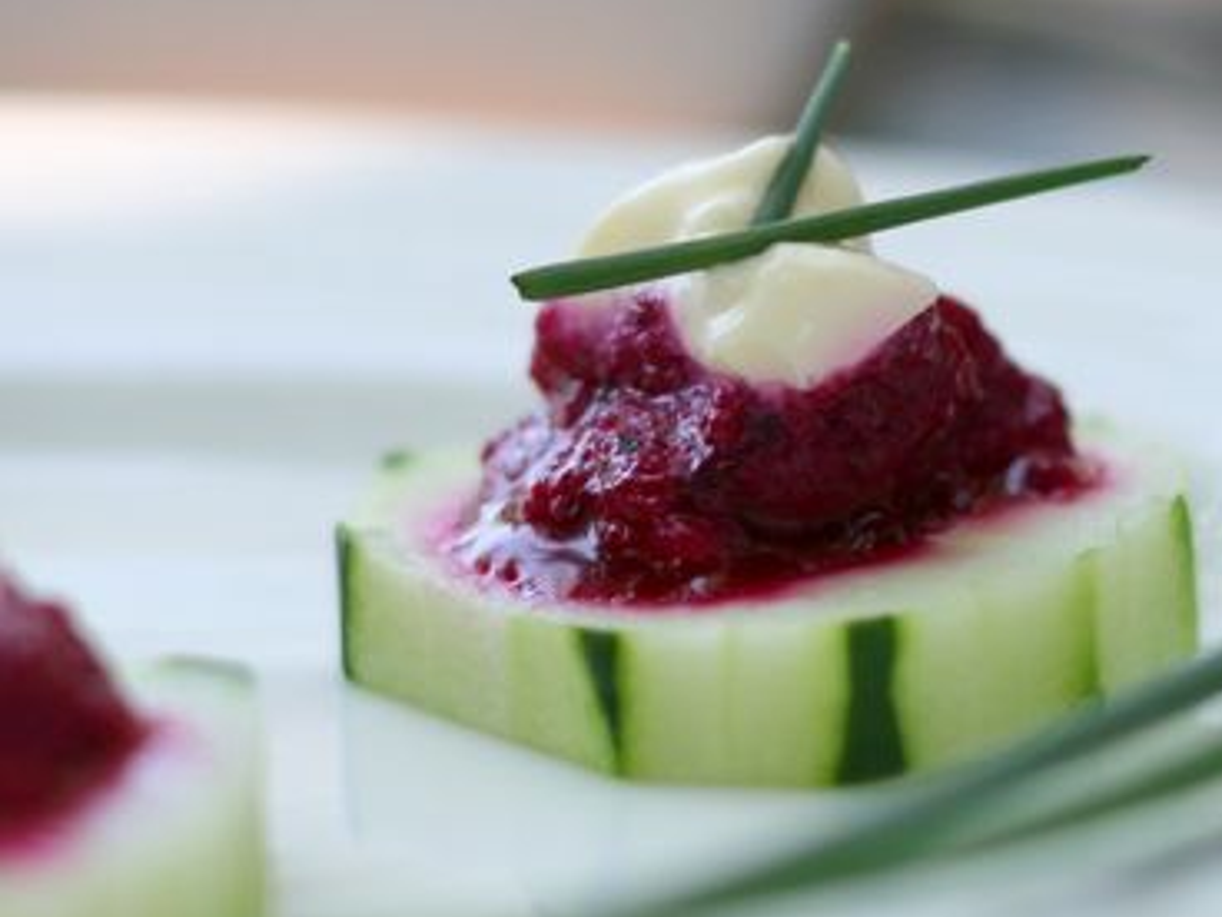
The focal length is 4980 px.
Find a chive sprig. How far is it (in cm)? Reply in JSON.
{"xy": [805, 234], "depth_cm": 23.7}
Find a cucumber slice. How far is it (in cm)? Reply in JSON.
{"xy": [778, 652], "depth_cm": 23.6}
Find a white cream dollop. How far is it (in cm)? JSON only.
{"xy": [775, 284], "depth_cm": 24.0}
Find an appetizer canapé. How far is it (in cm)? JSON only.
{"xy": [765, 526], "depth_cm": 24.3}
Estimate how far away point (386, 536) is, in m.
0.254
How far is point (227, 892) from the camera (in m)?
0.202
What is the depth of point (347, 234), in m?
0.319
